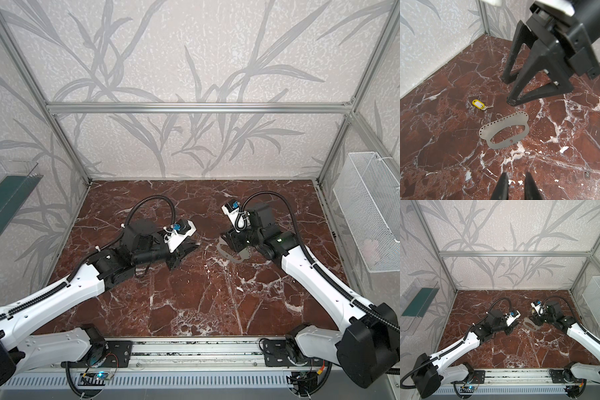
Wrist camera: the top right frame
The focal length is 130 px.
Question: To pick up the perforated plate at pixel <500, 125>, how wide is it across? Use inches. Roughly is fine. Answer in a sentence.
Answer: The real width of the perforated plate at pixel <500, 125> is roughly 3 inches.

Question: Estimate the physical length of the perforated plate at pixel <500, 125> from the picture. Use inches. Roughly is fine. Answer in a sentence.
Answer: Based on the photo, the length of the perforated plate at pixel <500, 125> is estimated at 5 inches.

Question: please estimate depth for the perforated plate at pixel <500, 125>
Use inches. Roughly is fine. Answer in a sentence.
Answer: Measured from the camera, the perforated plate at pixel <500, 125> is 15 inches away.

